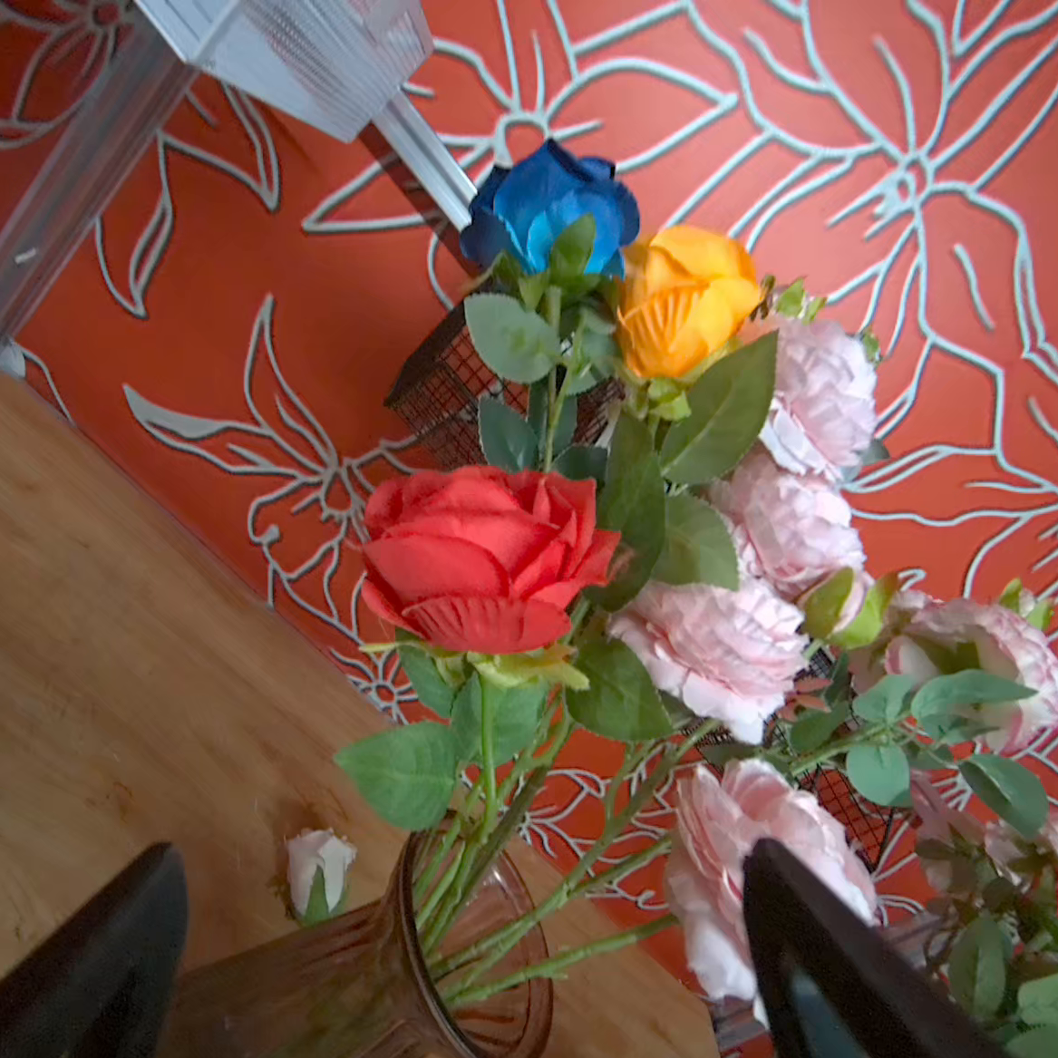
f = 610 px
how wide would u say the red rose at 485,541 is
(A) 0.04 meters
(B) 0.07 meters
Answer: B
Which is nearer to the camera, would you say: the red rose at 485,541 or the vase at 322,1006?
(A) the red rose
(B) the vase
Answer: A
